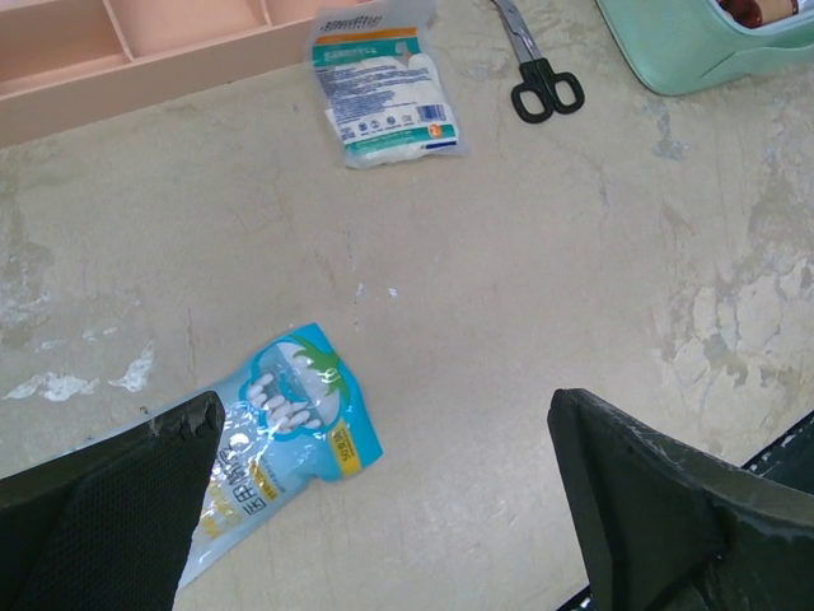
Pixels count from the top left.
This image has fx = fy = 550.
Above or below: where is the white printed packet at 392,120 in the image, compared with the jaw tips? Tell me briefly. In the image, the white printed packet at 392,120 is above the jaw tips.
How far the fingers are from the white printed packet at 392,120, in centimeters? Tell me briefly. Approximately 25.9 centimeters.
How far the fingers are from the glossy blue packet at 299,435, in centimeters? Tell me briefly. Approximately 17.1 centimeters.
